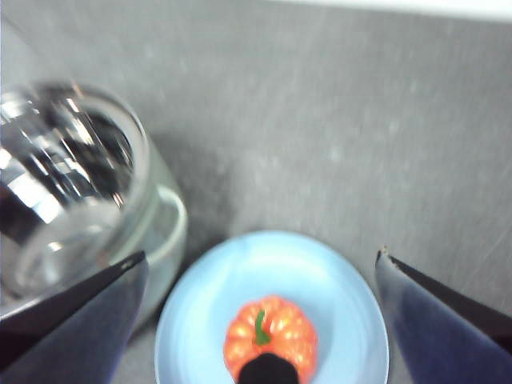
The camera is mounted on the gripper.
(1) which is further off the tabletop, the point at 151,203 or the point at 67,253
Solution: the point at 151,203
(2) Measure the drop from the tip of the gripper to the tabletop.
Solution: 23.0 centimeters
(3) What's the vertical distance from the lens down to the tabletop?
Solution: 35.4 centimeters
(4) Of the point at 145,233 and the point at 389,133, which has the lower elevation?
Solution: the point at 389,133
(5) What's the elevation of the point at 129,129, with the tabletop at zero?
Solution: 13.5 centimeters
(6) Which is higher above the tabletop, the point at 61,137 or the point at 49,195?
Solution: the point at 61,137
